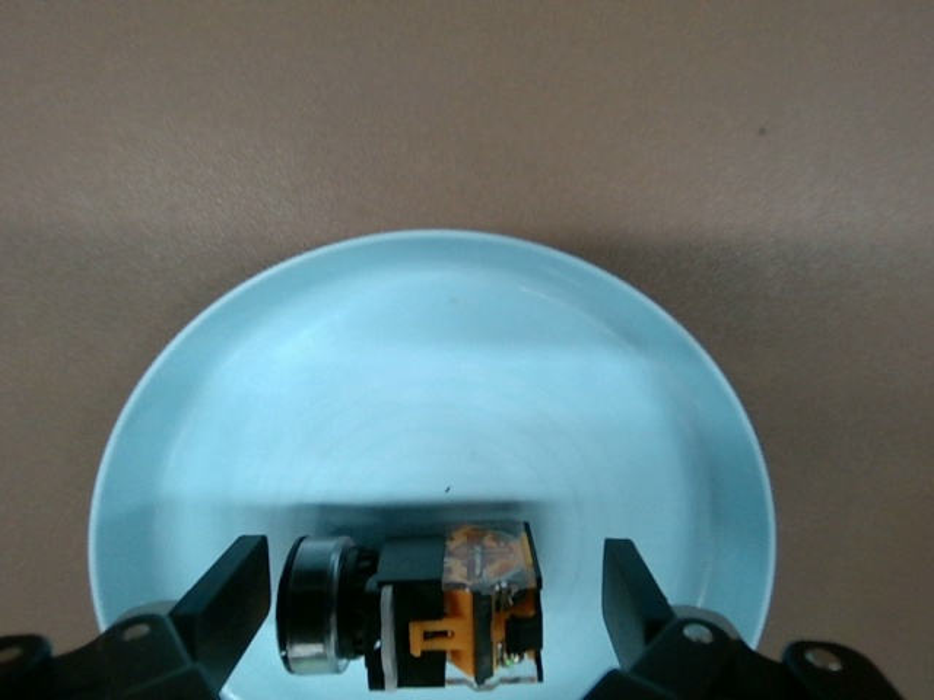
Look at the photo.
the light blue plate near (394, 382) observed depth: 0.158 m
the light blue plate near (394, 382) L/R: left
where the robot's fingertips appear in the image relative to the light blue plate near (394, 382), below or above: below
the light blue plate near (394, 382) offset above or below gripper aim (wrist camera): up by 0.055 m
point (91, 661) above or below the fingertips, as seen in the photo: below
